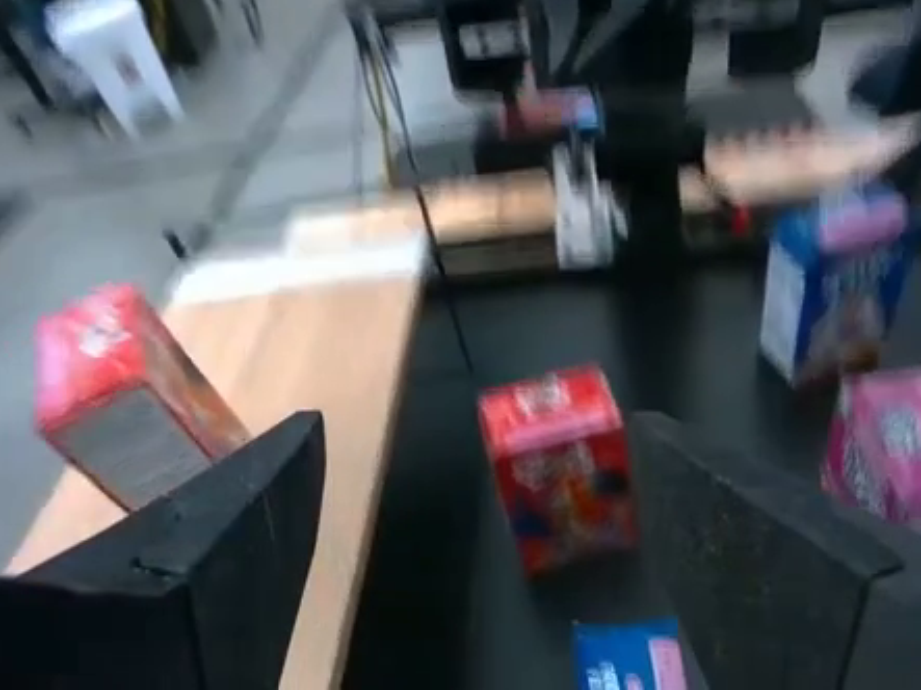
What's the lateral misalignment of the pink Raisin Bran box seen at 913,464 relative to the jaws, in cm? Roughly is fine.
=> right: 21
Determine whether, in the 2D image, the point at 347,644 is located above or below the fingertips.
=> below
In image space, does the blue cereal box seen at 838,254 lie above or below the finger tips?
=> above
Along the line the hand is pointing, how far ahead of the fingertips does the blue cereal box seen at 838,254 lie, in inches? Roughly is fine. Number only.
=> 12
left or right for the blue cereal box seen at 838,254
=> right
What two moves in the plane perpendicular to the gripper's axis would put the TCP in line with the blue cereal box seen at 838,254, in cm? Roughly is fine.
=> right: 25 and down: 5
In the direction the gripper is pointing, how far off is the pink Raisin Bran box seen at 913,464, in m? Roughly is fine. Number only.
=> 0.16
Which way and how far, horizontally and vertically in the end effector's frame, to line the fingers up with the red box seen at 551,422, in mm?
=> right: 60 and down: 117
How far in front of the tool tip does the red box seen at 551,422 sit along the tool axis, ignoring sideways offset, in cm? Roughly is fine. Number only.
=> 22
